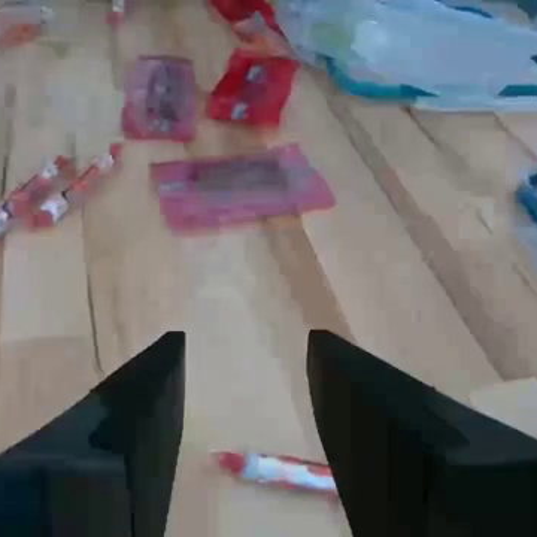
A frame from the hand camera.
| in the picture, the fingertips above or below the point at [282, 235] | below |
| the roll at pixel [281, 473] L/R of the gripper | right |
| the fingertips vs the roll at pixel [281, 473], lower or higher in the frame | higher |
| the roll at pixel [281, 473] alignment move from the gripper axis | 0.8 in right, then 3.7 in down |
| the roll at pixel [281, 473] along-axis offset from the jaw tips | 2.5 in |
